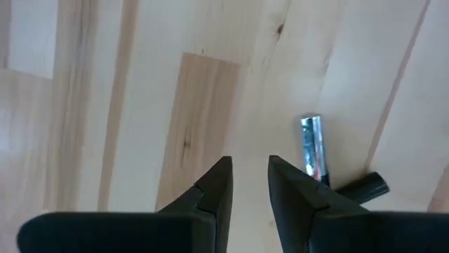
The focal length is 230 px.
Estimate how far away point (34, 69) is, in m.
0.156
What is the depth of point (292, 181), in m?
0.076
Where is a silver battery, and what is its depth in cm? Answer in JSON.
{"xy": [316, 168], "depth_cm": 14.7}
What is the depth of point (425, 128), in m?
0.137
